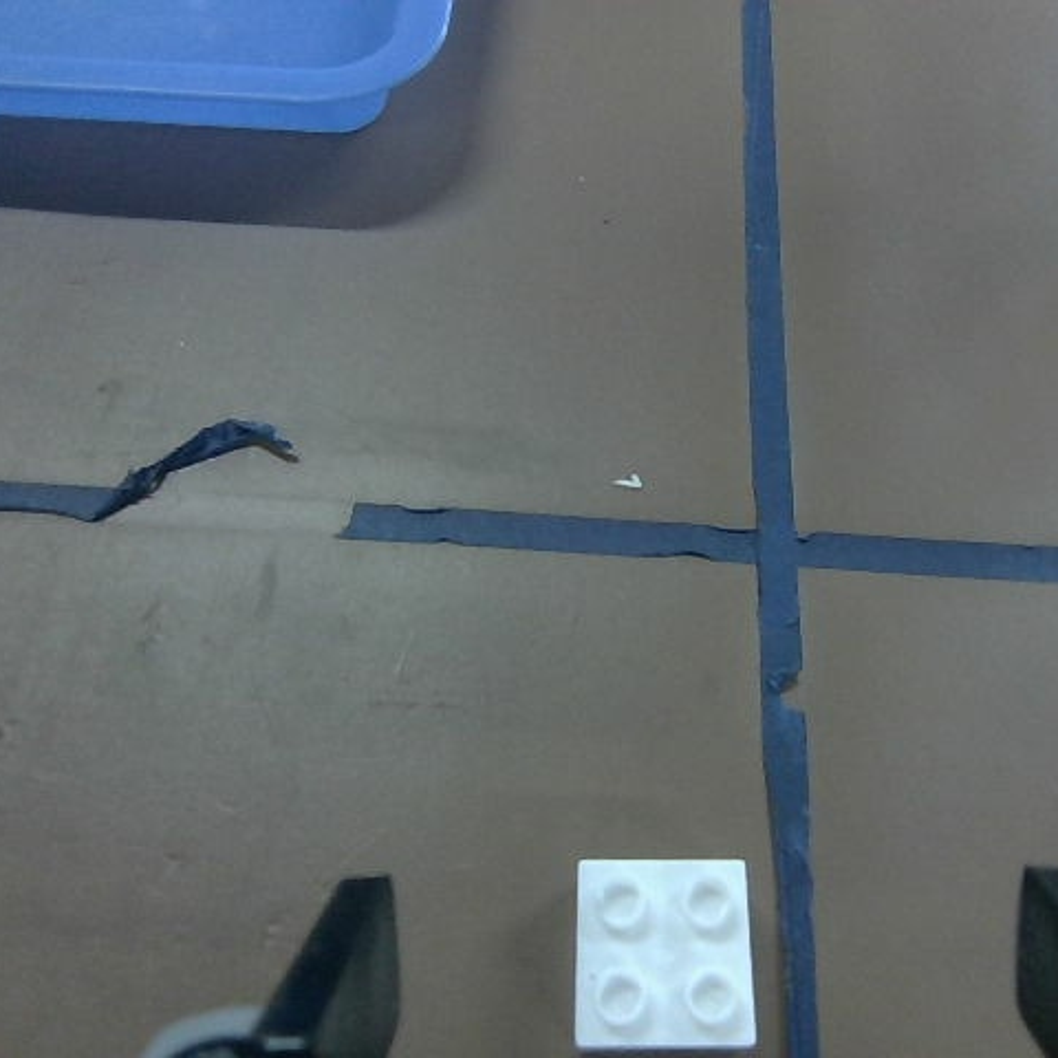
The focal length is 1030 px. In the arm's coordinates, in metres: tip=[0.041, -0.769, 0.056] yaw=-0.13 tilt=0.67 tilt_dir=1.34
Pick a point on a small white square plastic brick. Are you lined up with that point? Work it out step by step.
Small white square plastic brick: at (662, 924)
Spot straight below the gripper: (681, 934)
Gap right in the image ~ -0.003 m
Gap up in the image ~ 0.003 m
Image right, in the arm's axes = (cos(yaw), sin(yaw)) = (cos(-0.13), sin(-0.13)) = (0.992, -0.130)
Image up, in the arm's axes = (-sin(yaw), cos(yaw)) = (0.130, 0.992)
Move = gap right * image right + gap up * image up = -0.003 * (0.992, -0.130) + 0.003 * (0.130, 0.992) = (-0.003, 0.003) m
Goal = tip + move = (0.041, -0.769) + (-0.003, 0.003) = (0.038, -0.766) m
Distance to move = sqrt((-0.003)**2 + 0.003**2) = 0.004 m
Lined up (within 0.02 m)? 0.004 < 0.02, so yes
